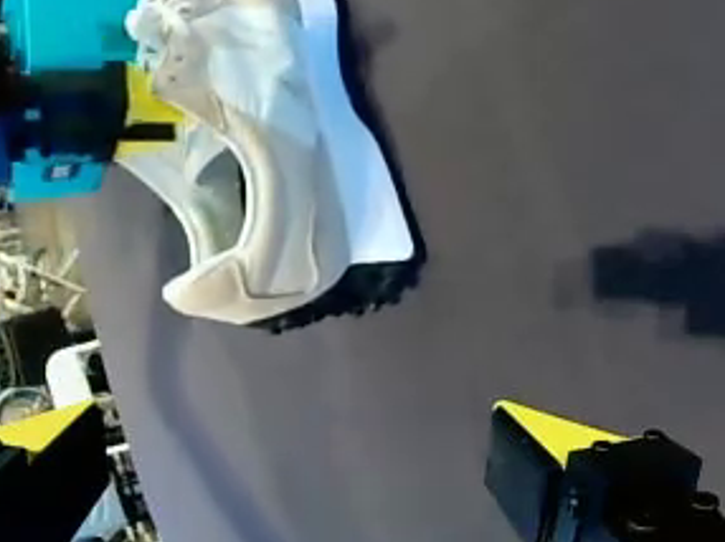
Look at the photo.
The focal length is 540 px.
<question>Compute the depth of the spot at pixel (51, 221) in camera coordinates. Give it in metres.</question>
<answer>4.290 metres</answer>
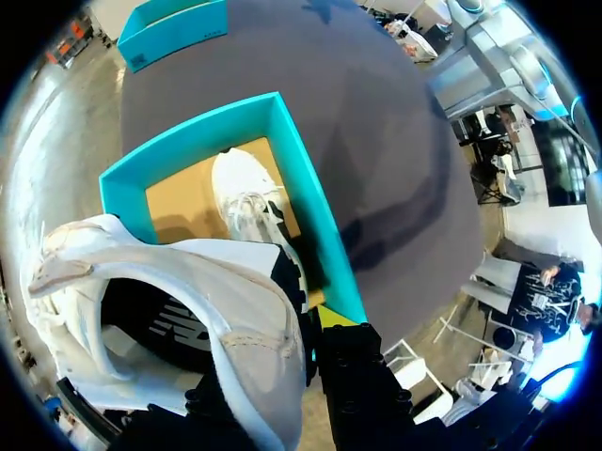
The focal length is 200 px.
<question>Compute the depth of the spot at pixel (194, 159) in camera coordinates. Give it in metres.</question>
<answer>0.313 metres</answer>
